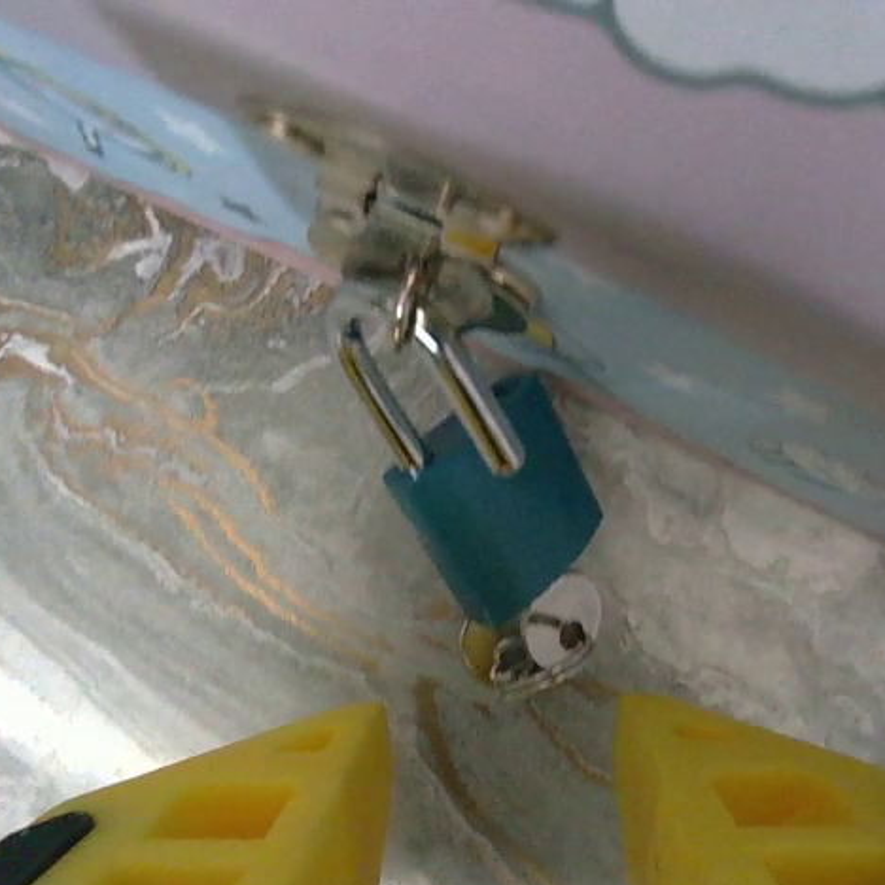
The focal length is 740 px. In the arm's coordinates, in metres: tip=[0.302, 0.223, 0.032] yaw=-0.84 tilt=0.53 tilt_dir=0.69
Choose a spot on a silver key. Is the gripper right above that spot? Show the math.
Silver key: pixel (553, 632)
Where the gripper would land: (499, 700)
Gap right in the image ≈ 0.008 m
Gap up in the image ≈ 0.010 m
Image right, in the arm's axes = (cos(yaw), sin(yaw)) = (cos(-0.84), sin(-0.84)) = (0.667, -0.745)
Image up, in the arm's axes = (-sin(yaw), cos(yaw)) = (0.745, 0.667)
Move = gap right × image right + gap up × image up = 0.008 × (0.667, -0.745) + 0.010 × (0.745, 0.667) = (0.013, 0.001) m
New position = tip + move = (0.302, 0.223) + (0.013, 0.001) = (0.315, 0.224) m
Length of the move = √(0.013² + 0.001²) = 0.013 m
Lined up (within 0.02 m)? 0.013 < 0.02, so yes
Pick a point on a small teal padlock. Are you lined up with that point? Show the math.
Small teal padlock: pixel (492, 496)
Where the gripper would land: (499, 700)
Gap right in the image ≈ -0.001 m
Gap up in the image ≈ 0.030 m
Image right, in the arm's axes = (cos(yaw), sin(yaw)) = (cos(-0.84), sin(-0.84)) = (0.667, -0.745)
Image up, in the arm's axes = (-sin(yaw), cos(yaw)) = (0.745, 0.667)
Move = gap right × image right + gap up × image up = -0.001 × (0.667, -0.745) + 0.030 × (0.745, 0.667) = (0.022, 0.021) m
New position = tip + move = (0.302, 0.223) + (0.022, 0.021) = (0.324, 0.244) m
Length of the move = √(0.022² + 0.021²) = 0.030 m
Lined up (within 0.02 m)? 0.030 ≥ 0.02, so no
